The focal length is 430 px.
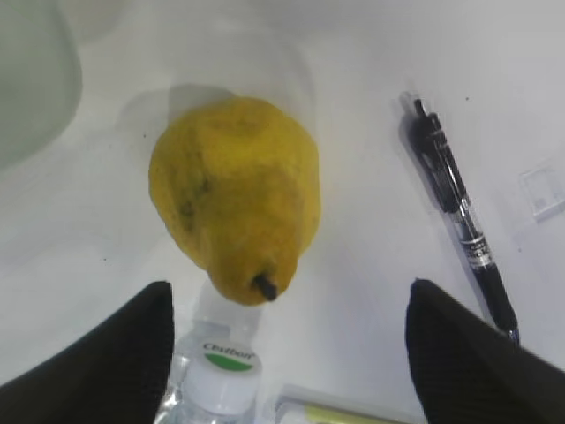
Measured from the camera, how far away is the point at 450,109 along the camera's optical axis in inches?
8.40

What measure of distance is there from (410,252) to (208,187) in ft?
0.42

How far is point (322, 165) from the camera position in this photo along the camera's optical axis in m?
0.21

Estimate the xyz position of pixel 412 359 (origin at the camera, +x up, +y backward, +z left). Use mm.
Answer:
(-43, -116, -34)

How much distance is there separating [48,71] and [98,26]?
0.095 ft

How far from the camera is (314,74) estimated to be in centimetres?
20.1

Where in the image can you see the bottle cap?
(225,370)

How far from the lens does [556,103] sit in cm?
21.9

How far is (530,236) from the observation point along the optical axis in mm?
233

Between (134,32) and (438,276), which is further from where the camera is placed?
(438,276)

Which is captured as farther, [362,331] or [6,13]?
[362,331]

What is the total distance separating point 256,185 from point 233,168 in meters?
0.01

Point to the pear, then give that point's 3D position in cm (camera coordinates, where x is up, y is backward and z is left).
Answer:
(234, 194), at (0.1, -13.7, 1.5)

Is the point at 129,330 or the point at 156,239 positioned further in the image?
the point at 156,239

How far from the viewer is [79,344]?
0.09 metres

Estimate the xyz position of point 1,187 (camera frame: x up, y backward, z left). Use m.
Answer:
(0.004, -0.193, 0.124)

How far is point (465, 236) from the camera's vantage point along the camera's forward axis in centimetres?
22.2

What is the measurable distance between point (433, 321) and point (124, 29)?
16.7cm

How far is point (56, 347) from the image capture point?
0.694 feet
